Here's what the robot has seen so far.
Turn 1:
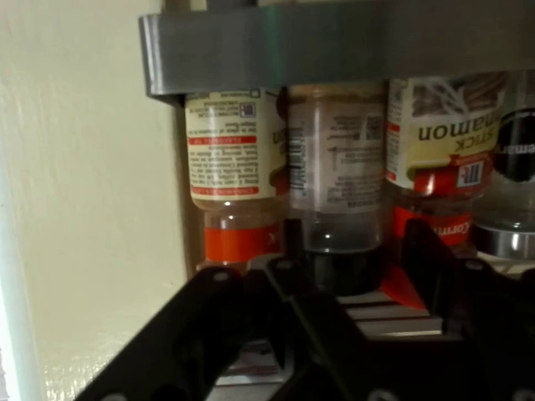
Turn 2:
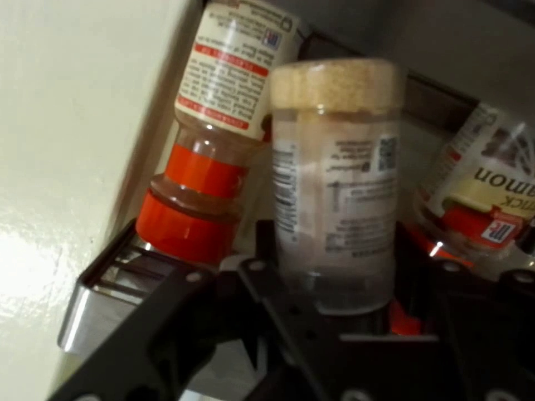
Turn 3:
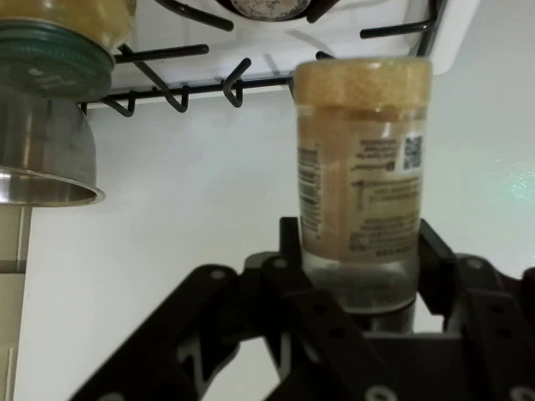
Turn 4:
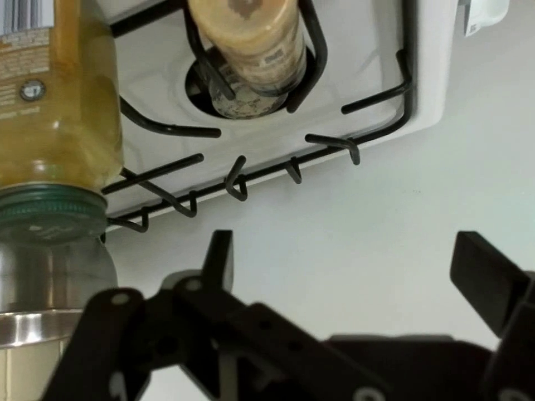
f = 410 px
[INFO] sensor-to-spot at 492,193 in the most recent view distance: 39.0cm
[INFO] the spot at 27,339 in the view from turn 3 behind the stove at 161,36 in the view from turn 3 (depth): 17.9cm
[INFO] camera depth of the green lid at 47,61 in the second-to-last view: 13.9cm
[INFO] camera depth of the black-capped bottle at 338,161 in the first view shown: 16.9cm
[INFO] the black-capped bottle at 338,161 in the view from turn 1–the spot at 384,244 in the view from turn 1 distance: 4.5cm
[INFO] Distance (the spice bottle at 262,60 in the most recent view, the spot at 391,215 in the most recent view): 26.7cm
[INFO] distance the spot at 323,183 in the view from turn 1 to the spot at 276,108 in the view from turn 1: 3.8cm
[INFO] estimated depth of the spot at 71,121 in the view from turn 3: 31.9cm
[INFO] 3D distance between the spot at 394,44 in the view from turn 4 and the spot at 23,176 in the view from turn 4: 24.5cm
